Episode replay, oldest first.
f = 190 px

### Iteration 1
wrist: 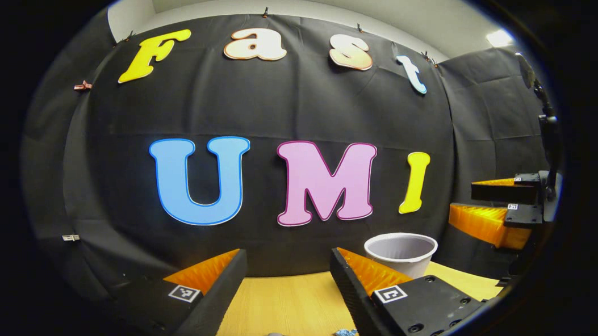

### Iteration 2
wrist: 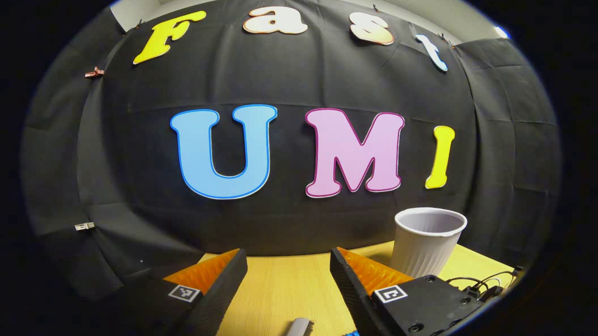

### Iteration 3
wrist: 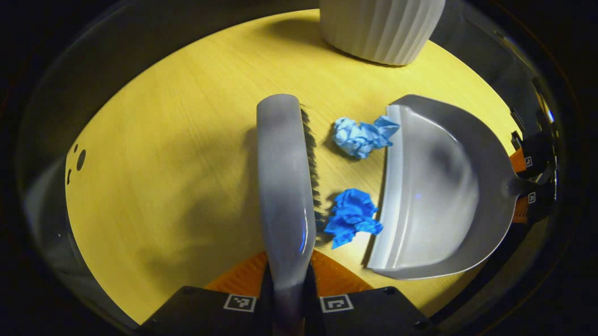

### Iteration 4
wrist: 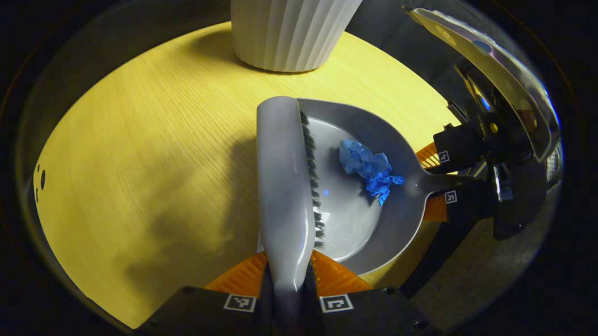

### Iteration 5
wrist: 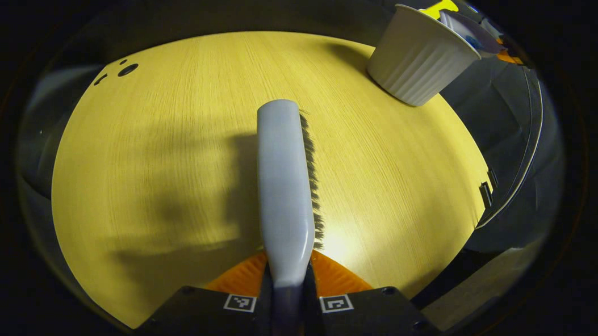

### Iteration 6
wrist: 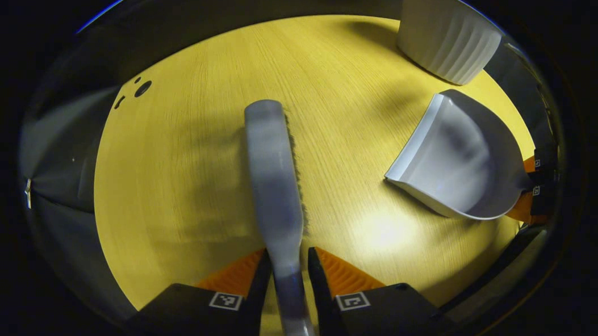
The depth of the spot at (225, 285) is 7 cm.
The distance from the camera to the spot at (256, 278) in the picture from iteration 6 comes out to 9 cm.
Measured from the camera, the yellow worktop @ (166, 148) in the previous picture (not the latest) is 18 cm away.
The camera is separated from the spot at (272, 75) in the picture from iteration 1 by 55 cm.
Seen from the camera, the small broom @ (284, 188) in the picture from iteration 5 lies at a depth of 12 cm.
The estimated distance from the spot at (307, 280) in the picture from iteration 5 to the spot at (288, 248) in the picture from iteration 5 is 3 cm.
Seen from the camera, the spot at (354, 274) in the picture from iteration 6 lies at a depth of 9 cm.
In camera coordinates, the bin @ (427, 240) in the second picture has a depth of 32 cm.
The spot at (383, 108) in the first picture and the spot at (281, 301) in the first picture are 88 cm apart.
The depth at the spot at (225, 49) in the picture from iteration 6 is 28 cm.
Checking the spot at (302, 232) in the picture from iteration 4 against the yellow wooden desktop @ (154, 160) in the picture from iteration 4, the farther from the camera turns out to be the yellow wooden desktop @ (154, 160) in the picture from iteration 4.
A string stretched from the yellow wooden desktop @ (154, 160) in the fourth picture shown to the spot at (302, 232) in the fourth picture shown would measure 20 cm.
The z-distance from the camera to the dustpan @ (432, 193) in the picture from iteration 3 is 15 cm.
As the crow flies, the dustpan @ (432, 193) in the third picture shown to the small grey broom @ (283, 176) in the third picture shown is 16 cm.
